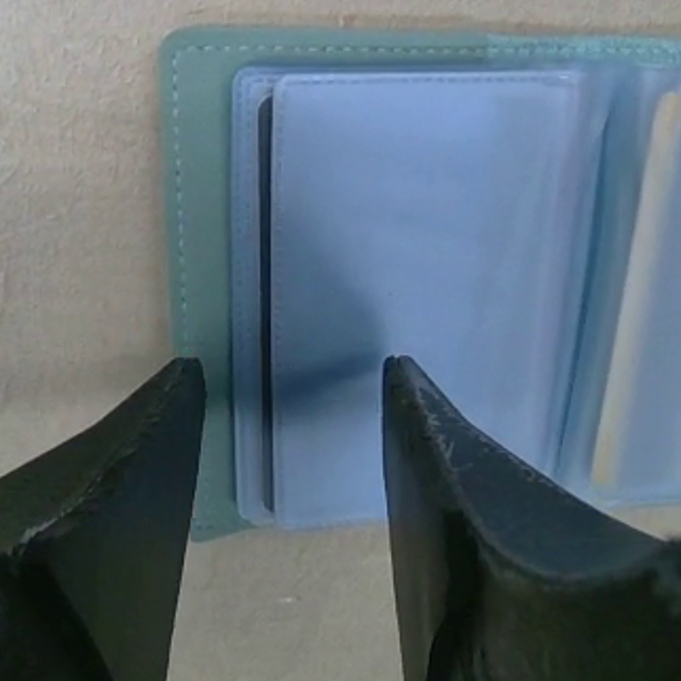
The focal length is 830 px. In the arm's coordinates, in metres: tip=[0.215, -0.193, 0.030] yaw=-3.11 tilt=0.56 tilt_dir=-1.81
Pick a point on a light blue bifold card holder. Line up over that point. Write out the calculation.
Light blue bifold card holder: pixel (605, 231)
Where the gripper would land: (283, 349)
Offset right in the image ≈ 0.068 m
Offset up in the image ≈ 0.019 m
Image right, in the arm's axes = (cos(yaw), sin(yaw)) = (cos(-3.11), sin(-3.11)) = (-1.000, -0.032)
Image up, in the arm's axes = (-sin(yaw), cos(yaw)) = (0.032, -1.000)
Move = offset right × image right + offset up × image up = 0.068 × (-1.000, -0.032) + 0.019 × (0.032, -1.000) = (-0.067, -0.021) m
Target = tip + move = (0.215, -0.193) + (-0.067, -0.021) = (0.148, -0.214) m
Distance to move = √((-0.067)² + (-0.021)²) = 0.070 m
Lined up before moving (within 0.02 m)? 0.070 ≥ 0.02, so no
